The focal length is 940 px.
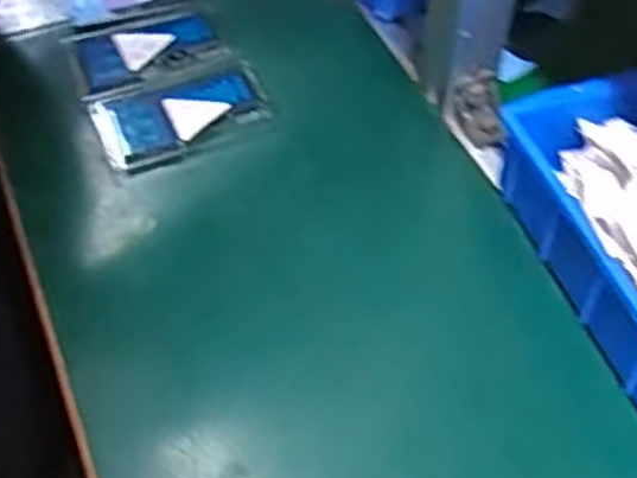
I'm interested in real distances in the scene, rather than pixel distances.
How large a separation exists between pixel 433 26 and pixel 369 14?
10.1 centimetres

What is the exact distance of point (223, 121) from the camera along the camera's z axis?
2.134 feet

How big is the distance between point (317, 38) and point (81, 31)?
0.184m

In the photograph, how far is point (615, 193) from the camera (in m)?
0.533

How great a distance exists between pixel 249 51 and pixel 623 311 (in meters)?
0.326

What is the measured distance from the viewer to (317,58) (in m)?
0.697

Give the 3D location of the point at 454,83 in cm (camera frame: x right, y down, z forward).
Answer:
(9.1, -10.6, 64.1)

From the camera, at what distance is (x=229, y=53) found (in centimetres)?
68.6

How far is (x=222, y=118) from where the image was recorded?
65.1 cm

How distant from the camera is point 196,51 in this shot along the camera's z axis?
695 millimetres

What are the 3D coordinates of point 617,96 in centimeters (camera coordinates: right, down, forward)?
(18.7, -9.1, 60.7)

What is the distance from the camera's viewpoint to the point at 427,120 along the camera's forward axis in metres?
0.678

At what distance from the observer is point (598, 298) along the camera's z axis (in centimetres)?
53.6

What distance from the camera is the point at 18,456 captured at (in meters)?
0.870

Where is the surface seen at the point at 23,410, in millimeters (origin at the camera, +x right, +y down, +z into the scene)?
(-268, 154, 838)
